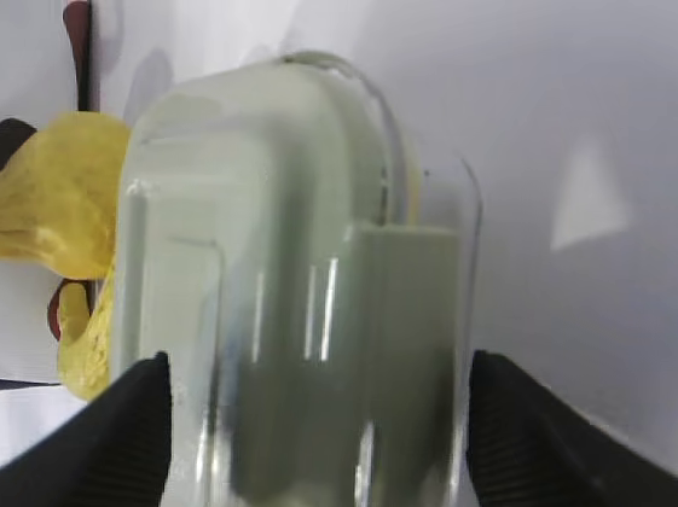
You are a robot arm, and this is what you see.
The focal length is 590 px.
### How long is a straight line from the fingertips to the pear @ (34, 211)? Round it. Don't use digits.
seventeen centimetres

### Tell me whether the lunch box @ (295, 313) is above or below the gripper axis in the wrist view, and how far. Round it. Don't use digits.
two centimetres up

